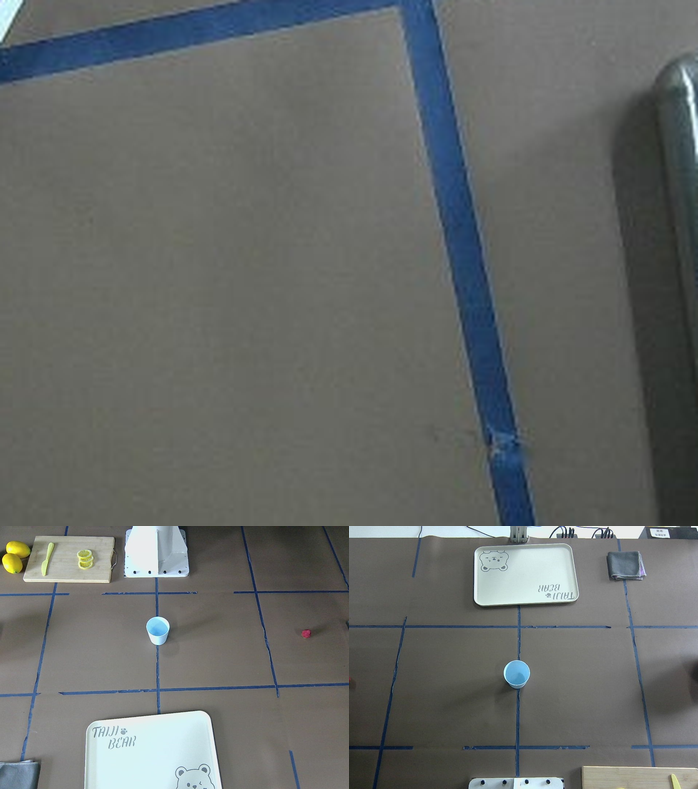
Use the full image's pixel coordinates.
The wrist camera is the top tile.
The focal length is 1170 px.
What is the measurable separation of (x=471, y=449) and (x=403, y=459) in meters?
0.020

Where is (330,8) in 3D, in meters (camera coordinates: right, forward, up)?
(-0.005, 0.329, 0.072)

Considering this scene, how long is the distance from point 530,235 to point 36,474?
0.158 metres

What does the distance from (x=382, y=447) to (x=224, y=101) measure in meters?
0.109

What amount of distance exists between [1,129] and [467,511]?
0.173 m

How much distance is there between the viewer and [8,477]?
34.2cm

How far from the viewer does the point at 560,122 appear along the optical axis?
12.99 inches

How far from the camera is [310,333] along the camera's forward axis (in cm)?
33.7

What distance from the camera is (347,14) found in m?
0.329

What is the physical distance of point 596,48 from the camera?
0.328 meters

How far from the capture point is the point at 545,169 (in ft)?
1.087

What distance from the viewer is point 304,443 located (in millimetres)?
340

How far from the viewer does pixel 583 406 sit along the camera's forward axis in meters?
0.337

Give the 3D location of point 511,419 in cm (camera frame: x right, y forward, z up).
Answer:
(4.7, 33.8, -4.5)

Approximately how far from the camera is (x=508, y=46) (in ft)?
1.077

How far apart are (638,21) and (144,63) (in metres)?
0.141

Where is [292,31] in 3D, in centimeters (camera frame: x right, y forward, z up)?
(-1.6, 32.9, 6.6)

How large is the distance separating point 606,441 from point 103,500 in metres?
0.146
